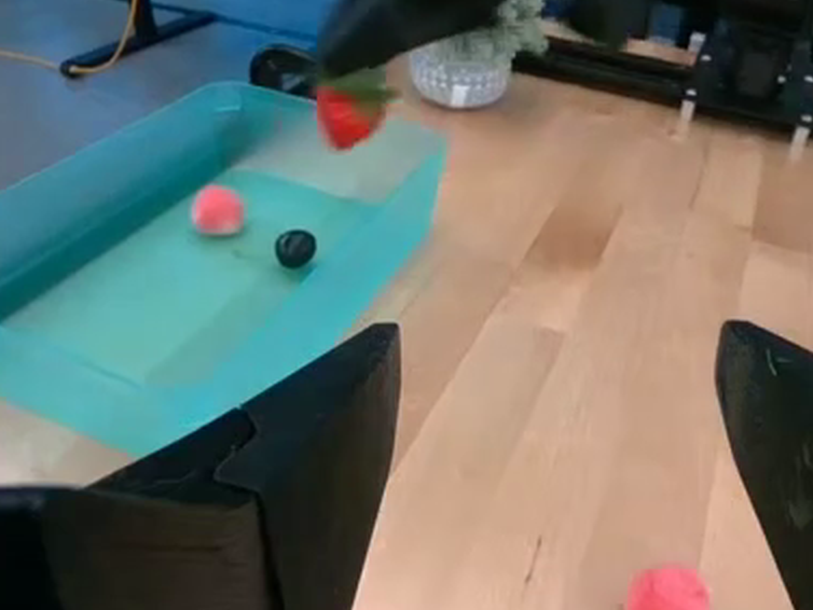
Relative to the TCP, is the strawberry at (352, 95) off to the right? No.
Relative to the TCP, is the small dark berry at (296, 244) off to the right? No.
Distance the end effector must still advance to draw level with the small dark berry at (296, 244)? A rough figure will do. The along-axis distance from the fingertips to the small dark berry at (296, 244) works out to 0.30 meters.
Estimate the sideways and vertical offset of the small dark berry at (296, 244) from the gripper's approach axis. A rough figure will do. To center the small dark berry at (296, 244) on the tool axis, the gripper moves 0.13 meters left and 0.09 meters down.
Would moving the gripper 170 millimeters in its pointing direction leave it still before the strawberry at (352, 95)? Yes.
